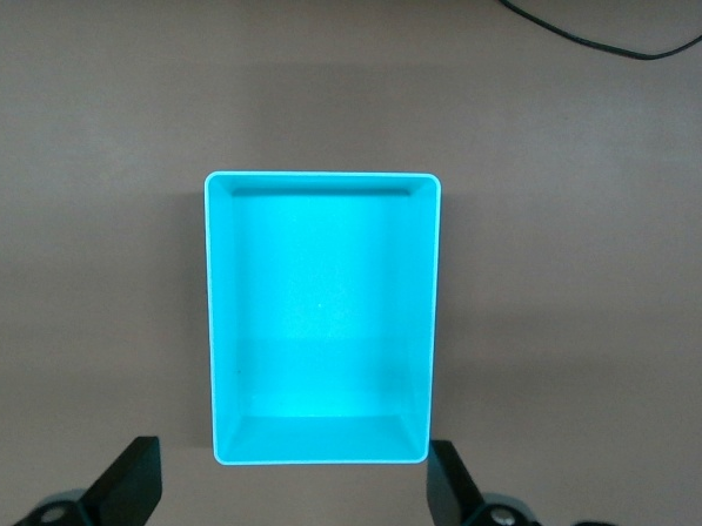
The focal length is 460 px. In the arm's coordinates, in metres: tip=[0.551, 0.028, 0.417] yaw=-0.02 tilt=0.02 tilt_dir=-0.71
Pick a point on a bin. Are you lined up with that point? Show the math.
Bin: pixel (322, 176)
Spot straight below the gripper: (312, 289)
Error right in the image ~ 0.013 m
Error up in the image ~ 0.129 m
Image right, in the arm's axes = (cos(yaw), sin(yaw)) = (cos(-0.02), sin(-0.02)) = (1.000, -0.020)
Image up, in the arm's axes = (-sin(yaw), cos(yaw)) = (0.020, 1.000)
Move = error right * image right + error up * image up = 0.013 * (1.000, -0.020) + 0.129 * (0.020, 1.000) = (0.016, 0.129) m
Target = tip + move = (0.551, 0.028) + (0.016, 0.129) = (0.567, 0.157) m
Distance to move = sqrt(0.016**2 + 0.129**2) = 0.130 m
Lined up (within 0.02 m)? 0.130 >= 0.02, so no
